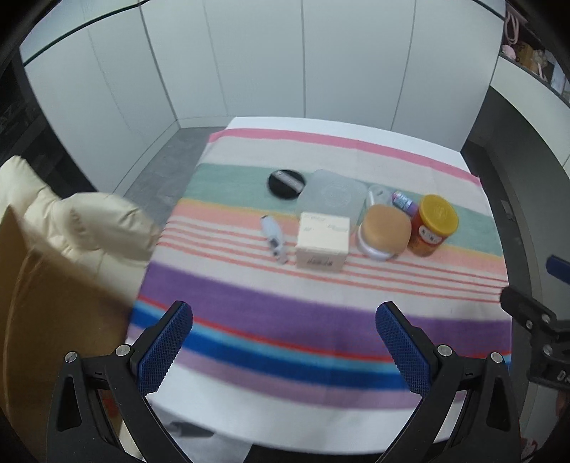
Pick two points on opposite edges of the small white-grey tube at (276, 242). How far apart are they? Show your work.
Physical size: about 5.8 cm
Edges: (264, 215), (285, 261)
Apparent size = sqrt((285 - 264)^2 + (261 - 215)^2) = 51 px
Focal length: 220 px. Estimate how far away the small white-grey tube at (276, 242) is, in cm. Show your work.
Depth = focal length * physical size / apparent size = 220 * 5.8 / 51 = 25.0 cm
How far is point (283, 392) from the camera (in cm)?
18.3
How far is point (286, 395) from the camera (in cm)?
18.2
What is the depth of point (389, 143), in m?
0.365
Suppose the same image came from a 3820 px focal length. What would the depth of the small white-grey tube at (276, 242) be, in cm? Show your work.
Depth = focal length * physical size / apparent size = 3820 * 5.8 / 51 = 434.4 cm
